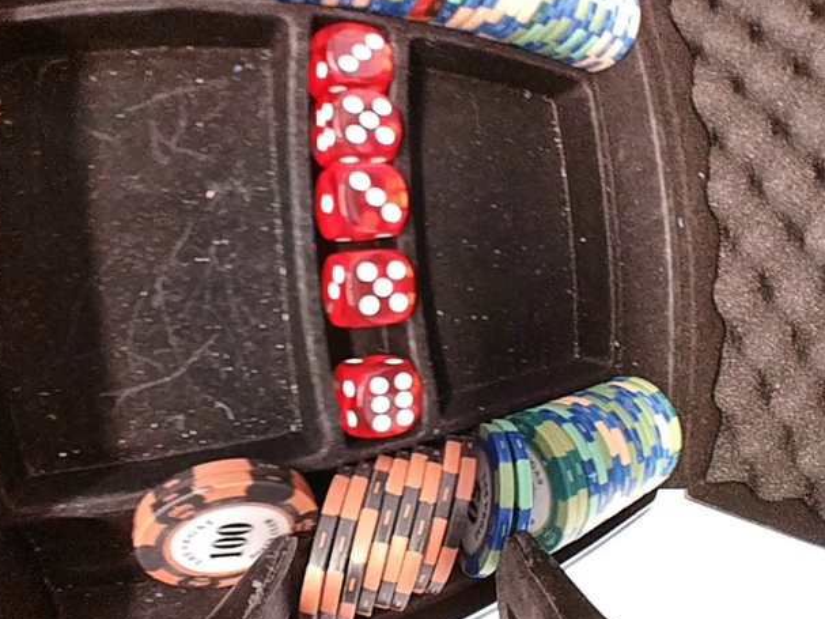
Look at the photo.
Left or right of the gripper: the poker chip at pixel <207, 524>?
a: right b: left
b: left
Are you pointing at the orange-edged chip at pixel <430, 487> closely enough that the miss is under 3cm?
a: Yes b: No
a: Yes
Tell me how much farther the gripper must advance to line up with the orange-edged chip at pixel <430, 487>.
0.5cm.
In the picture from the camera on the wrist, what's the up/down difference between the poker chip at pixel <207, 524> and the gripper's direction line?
1.9cm up.
